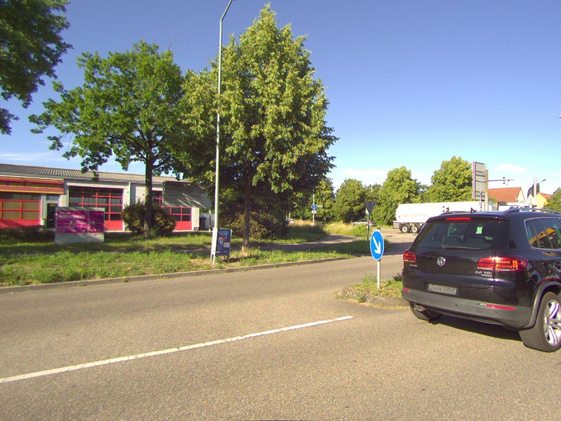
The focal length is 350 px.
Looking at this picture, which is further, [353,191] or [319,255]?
[353,191]

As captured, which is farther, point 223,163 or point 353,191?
point 353,191

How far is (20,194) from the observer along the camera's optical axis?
25.5 metres

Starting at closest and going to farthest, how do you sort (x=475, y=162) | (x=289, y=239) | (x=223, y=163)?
(x=223, y=163)
(x=289, y=239)
(x=475, y=162)

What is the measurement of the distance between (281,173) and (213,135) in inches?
114

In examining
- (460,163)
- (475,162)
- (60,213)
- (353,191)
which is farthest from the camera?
(353,191)

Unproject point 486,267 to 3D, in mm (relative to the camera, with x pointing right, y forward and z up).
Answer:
(2432, 4080, -648)

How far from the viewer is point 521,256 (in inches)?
153

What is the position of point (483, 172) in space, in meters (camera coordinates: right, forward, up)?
(19.44, 33.07, 3.45)

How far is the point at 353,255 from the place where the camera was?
52.9 feet

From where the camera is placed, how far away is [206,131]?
474 inches

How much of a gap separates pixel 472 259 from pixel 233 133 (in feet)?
30.3

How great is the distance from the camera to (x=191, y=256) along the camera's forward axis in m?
12.4

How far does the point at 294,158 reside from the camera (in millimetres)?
13048

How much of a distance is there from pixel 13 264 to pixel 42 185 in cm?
2062

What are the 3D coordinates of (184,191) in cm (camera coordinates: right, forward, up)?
(-632, 2273, 120)

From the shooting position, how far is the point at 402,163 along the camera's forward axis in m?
71.0

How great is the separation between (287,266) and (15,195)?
24180 mm

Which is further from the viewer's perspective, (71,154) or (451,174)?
(451,174)

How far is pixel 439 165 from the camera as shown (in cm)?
6394

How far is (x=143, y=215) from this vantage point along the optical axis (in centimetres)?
1925

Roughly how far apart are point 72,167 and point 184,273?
97.9 ft

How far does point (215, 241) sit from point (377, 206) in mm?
70363
